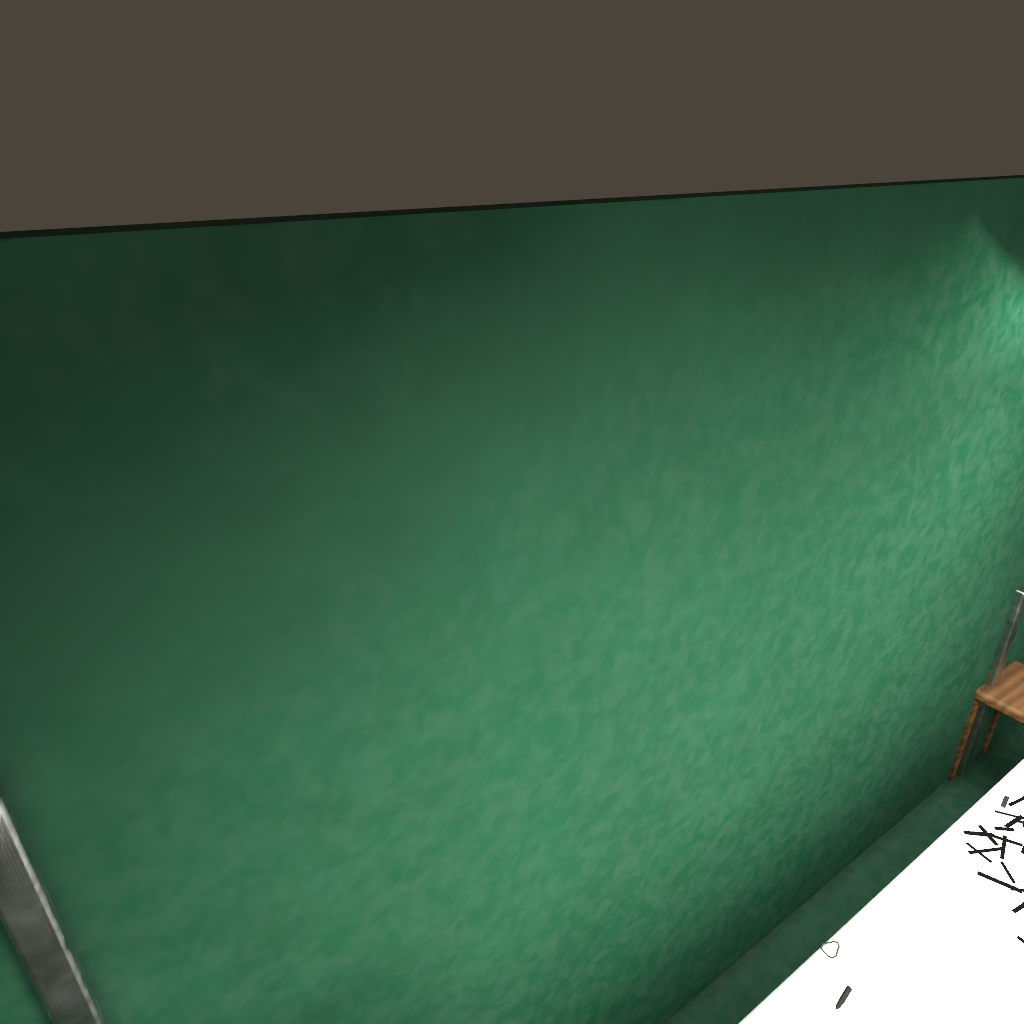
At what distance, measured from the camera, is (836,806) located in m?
2.474

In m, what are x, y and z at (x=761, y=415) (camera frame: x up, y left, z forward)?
(0.192, -0.495, 1.437)

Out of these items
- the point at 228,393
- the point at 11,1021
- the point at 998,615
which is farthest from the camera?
the point at 998,615

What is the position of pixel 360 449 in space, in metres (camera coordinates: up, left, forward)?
(0.083, 0.200, 0.957)

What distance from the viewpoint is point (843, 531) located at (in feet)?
5.915

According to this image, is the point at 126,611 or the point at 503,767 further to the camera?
the point at 503,767

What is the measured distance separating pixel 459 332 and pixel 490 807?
2.975 ft

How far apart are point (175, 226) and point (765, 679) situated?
1.643 meters

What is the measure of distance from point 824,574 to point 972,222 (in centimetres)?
87.1

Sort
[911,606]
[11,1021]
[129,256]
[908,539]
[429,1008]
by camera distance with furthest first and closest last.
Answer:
[911,606]
[908,539]
[429,1008]
[11,1021]
[129,256]

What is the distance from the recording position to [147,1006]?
42.69 inches

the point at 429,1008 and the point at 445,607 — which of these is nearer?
the point at 445,607

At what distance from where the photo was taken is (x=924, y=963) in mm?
1694

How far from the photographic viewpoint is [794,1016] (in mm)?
1595

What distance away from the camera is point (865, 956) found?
5.615 feet

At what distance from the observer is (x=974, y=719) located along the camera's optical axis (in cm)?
303.1

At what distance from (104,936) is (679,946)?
5.582ft

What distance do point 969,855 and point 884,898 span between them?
1.019 feet

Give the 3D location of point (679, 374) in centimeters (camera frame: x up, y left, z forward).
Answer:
(23.9, -29.1, 125.8)

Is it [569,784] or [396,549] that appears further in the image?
[569,784]

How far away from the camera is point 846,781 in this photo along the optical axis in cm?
244.4

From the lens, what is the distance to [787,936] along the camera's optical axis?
2.530m

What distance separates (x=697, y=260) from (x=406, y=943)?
135.5cm
